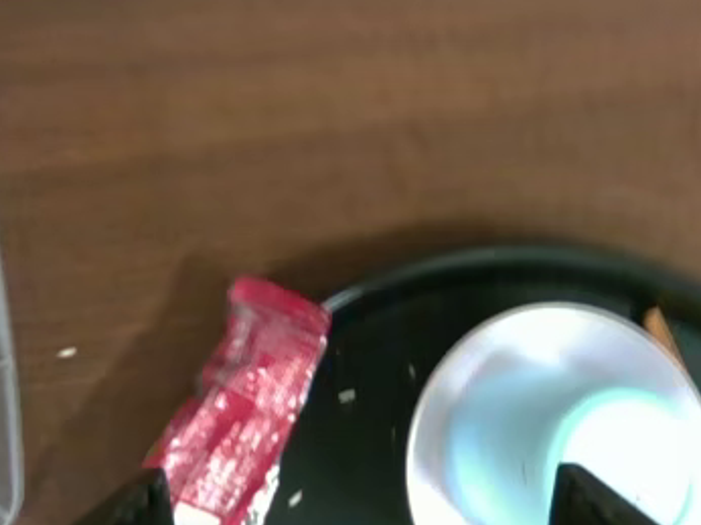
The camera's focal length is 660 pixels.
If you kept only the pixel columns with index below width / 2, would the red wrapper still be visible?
yes

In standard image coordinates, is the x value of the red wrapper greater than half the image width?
no

